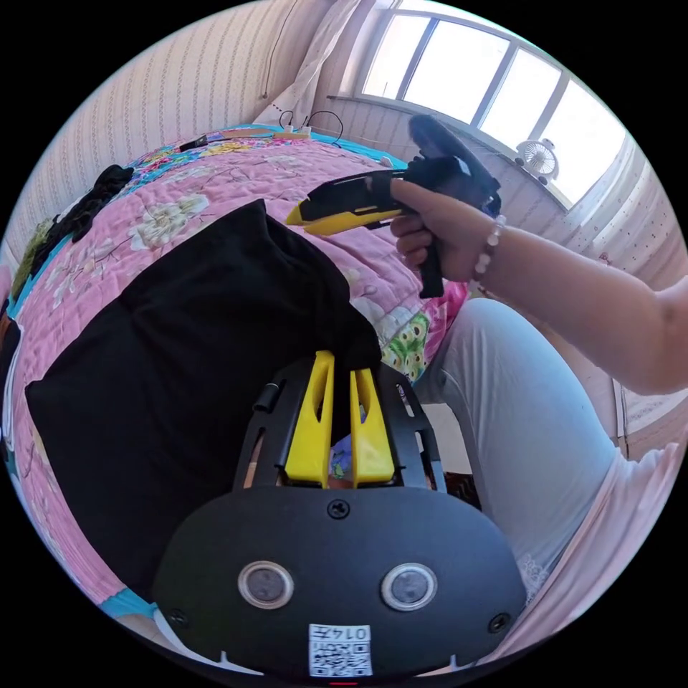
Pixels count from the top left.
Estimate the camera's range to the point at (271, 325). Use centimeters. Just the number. 19.8
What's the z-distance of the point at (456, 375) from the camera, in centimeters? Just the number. 27.7
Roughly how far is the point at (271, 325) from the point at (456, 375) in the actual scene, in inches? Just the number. 10.3
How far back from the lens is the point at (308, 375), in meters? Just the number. 0.099
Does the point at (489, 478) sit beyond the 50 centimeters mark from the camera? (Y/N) N
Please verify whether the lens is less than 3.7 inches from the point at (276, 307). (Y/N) N
